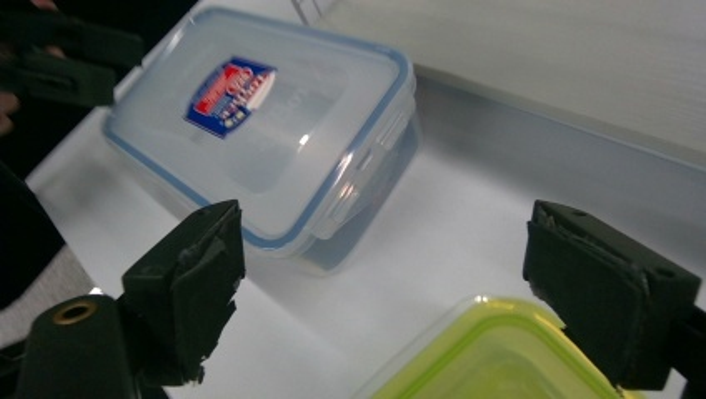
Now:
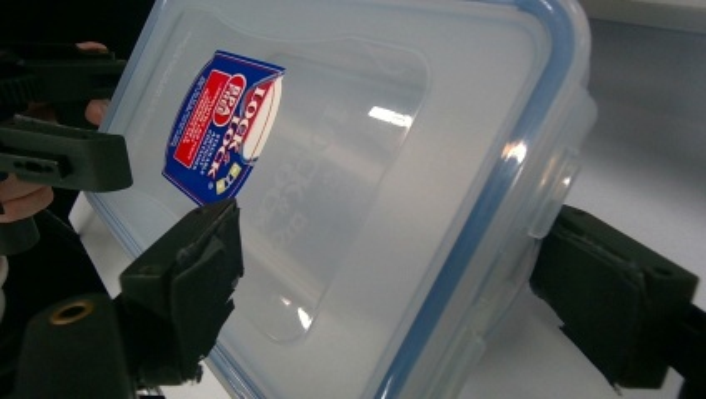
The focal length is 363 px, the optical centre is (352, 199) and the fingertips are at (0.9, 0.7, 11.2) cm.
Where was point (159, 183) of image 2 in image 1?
[179, 124]
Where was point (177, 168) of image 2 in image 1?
[196, 115]
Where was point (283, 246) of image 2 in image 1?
[259, 153]
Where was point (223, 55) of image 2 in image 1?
[237, 58]
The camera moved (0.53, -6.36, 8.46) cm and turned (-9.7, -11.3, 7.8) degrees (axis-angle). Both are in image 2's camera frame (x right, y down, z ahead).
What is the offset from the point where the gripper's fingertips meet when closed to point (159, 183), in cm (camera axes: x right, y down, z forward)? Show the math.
In image 1: (179, 124)
Lens distortion: small
With the camera's turn undone = (179, 124) rotated by (9.7, 11.3, -7.8) degrees = (243, 84)
Shift in y = 84 - 183 = -99 px
Pixels from centre = 84 - 199 = -115 px
Depth = (focal length × move down - pixels from centre × move ahead) / shift = (363 × (-6.36) - (-115) × 8.46) / (-99) = (-2308.68 - (-972.9)) / (-99) = -1335.78 / (-99) = 13.5 cm
Right of the camera = (x - centre x) × depth / focal length = (159 - 352) × 13.5 / 363 = -7.2 cm
Down from the camera = (y - centre y) × depth / focal length = (183 - 199) × 13.5 / 363 = -0.6 cm
Offset = (right, down, depth) - fingertips = (-7.2, -0.6, 13.5) - (0.9, 0.7, 11.2) = (-8.1, -1.3, 2.3) cm
Between the fingers? no
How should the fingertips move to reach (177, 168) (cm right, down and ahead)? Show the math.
In image 1: (196, 115)
Lens distortion: small
With the camera's turn undone = (196, 115) rotated by (9.7, 11.3, -7.8) degrees = (256, 72)
Shift in y = 72 - 168 = -96 px
Pixels from centre = 72 - 199 = -127 px
Depth = (focal length × move down - pixels from centre × move ahead) / shift = (363 × (-6.36) - (-127) × 8.46) / (-96) = (-2308.68 - (-1074.42)) / (-96) = -1234.26 / (-96) = 12.9 cm
Right of the camera = (x - centre x) × depth / focal length = (177 - 352) × 12.9 / 363 = -6.2 cm
Down from the camera = (y - centre y) × depth / focal length = (168 - 199) × 12.9 / 363 = -1.1 cm
Offset = (right, down, depth) - fingertips = (-6.2, -1.1, 12.9) - (0.9, 0.7, 11.2) = (-7.1, -1.8, 1.7) cm
Between the fingers? no
